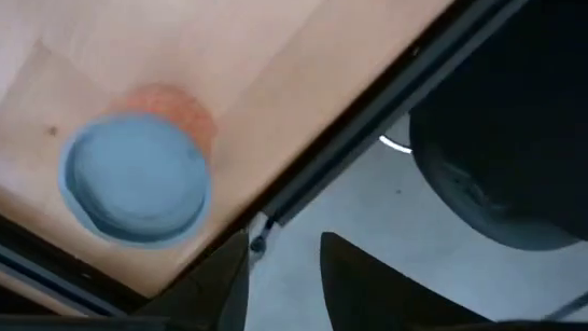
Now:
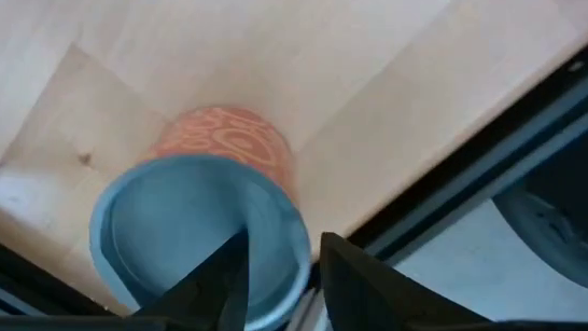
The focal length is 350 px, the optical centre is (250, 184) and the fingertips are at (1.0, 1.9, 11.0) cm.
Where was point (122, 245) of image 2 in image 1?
[83, 185]
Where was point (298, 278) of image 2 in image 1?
[203, 208]
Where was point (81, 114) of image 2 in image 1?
[47, 95]
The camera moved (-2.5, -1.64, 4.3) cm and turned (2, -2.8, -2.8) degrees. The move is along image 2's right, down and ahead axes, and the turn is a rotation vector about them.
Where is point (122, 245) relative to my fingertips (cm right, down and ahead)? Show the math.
Same point in image 1: (83, 185)
Lens distortion: small
With the camera's turn undone = (83, 185) rotated by (-2, 2.8, 2.8) degrees = (103, 189)
Disparity in y = 189 - 245 = -56 px
Pixels from centre = 189 - 184 = 5 px
Depth = (focal length * move down - pixels from centre * move ahead) / disparity = (350 * (-1.64) - 5 * 4.3) / (-56) = (-574 - 21.5) / (-56) = -595.5 / (-56) = 10.6 cm
Right of the camera = (x - centre x) * depth / focal length = (122 - 250) * 10.6 / 350 = -3.9 cm
Down from the camera = (y - centre y) * depth / focal length = (245 - 184) * 10.6 / 350 = 1.8 cm
From the fingertips = (right, down, depth) - fingertips = (-3.9, 1.8, 10.6) - (1.0, 1.9, 11.0) = (-4.9, -0.1, -0.4) cm
Would the fingertips close on that exact spot? maybe
